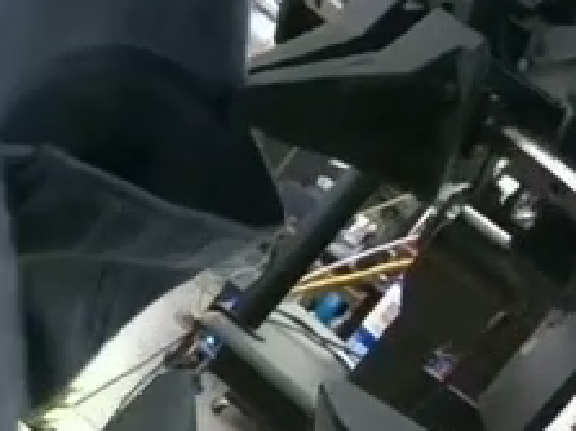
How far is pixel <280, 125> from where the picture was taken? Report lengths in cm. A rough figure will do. around 27 cm
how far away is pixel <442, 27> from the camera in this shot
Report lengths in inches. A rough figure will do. around 11 in
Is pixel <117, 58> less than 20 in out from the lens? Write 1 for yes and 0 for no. 1
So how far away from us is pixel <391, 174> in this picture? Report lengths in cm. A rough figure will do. around 29 cm
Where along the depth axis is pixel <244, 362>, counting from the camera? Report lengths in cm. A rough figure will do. around 101 cm
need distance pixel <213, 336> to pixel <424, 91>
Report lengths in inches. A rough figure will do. around 31 in
